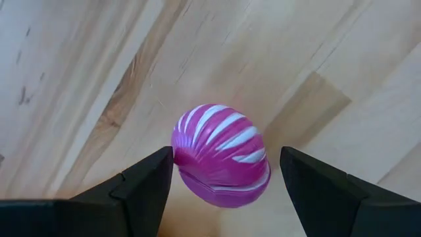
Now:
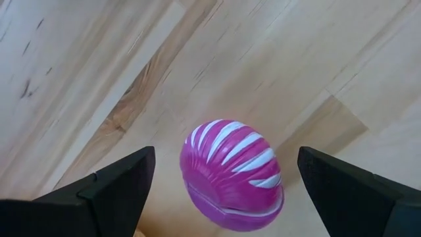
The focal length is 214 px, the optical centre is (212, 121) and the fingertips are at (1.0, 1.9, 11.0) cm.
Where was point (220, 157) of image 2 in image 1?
[204, 138]
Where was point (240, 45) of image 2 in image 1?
[219, 33]
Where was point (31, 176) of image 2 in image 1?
[39, 177]
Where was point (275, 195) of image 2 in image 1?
[261, 169]
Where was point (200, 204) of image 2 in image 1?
[191, 184]
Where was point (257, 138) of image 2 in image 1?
[238, 118]
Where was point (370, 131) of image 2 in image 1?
[353, 103]
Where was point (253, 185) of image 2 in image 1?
[236, 161]
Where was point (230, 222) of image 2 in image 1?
[220, 199]
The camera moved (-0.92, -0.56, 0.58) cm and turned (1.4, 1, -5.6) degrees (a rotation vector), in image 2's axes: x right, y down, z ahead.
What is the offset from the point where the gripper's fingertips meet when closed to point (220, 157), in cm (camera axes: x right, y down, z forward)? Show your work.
Match in image 1: (204, 138)
Lens distortion: small
Without the rotation = (204, 138) rotated by (-1.4, -1, 5.6) degrees = (198, 142)
Shift in x = 198 - 220 = -22 px
Pixels from centre = 198 - 212 = -14 px
Depth = (focal length × move right - pixels from centre × move ahead) / shift = (214 × (-0.92) - (-14) × 0.58) / (-22) = (-196.88 - (-8.12)) / (-22) = -188.76 / (-22) = 8.6 cm
Right of the camera = (x - centre x) × depth / focal length = (220 - 212) × 8.6 / 214 = 0.3 cm
Down from the camera = (y - centre y) × depth / focal length = (157 - 121) × 8.6 / 214 = 1.4 cm
From the fingertips = (right, down, depth) - fingertips = (0.3, 1.4, 8.6) - (1.0, 1.9, 11.0) = (-0.7, -0.5, -2.4) cm
Between the fingers? maybe
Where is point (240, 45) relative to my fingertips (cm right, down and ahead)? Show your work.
Match in image 1: (219, 33)
Lens distortion: small
Without the rotation = (219, 33) rotated by (-1.4, -1, 5.6) degrees = (223, 40)
Shift in x = 223 - 240 = -17 px
Pixels from centre = 223 - 212 = 11 px
Depth = (focal length × move right - pixels from centre × move ahead) / shift = (214 × (-0.92) - 11 × 0.58) / (-17) = (-196.88 - 6.38) / (-17) = -203.26 / (-17) = 12.0 cm
Right of the camera = (x - centre x) × depth / focal length = (240 - 212) × 12.0 / 214 = 1.6 cm
Down from the camera = (y - centre y) × depth / focal length = (45 - 121) × 12.0 / 214 = -4.3 cm
From the fingertips = (right, down, depth) - fingertips = (1.6, -4.3, 12.0) - (1.0, 1.9, 11.0) = (0.6, -6.2, 1.0) cm
Between the fingers? no
